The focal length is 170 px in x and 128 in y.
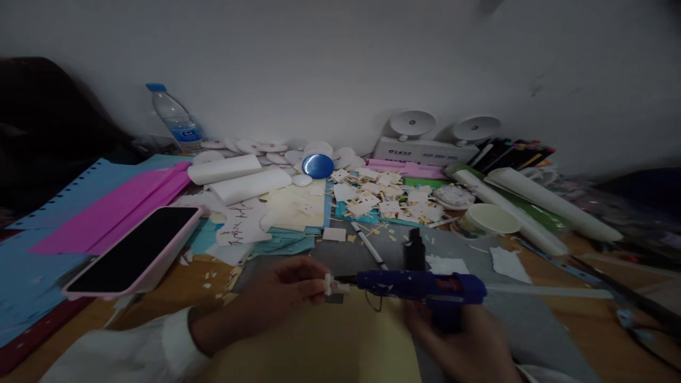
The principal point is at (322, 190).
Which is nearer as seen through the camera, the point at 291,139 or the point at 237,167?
the point at 237,167

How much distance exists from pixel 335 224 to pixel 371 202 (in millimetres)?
99

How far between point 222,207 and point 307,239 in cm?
18.5

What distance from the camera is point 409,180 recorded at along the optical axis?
44.3 cm

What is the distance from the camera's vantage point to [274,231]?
30.6cm

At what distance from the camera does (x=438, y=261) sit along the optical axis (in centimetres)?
28.5

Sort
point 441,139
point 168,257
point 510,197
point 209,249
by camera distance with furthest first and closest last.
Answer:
point 441,139
point 510,197
point 209,249
point 168,257

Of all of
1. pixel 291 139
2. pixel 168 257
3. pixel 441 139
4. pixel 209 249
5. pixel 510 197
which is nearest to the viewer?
pixel 168 257

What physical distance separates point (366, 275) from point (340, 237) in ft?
0.473

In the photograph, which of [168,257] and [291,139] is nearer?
[168,257]

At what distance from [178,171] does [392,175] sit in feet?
1.681

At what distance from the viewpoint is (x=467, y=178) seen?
36.7cm

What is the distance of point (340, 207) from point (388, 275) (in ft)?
0.689

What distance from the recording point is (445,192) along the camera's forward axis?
1.255 ft

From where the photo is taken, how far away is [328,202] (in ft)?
1.224

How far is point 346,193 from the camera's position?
1.215 ft

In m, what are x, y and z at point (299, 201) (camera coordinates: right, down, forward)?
(-0.050, 0.030, 0.361)

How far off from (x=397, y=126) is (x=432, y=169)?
18.3 cm

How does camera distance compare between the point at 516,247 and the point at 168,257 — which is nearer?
the point at 168,257

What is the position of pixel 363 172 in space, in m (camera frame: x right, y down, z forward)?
(0.096, -0.058, 0.398)

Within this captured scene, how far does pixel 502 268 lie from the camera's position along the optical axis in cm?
28.4

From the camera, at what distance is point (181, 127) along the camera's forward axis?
0.436 metres

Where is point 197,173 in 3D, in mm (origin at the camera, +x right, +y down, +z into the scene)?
(-281, -51, 377)
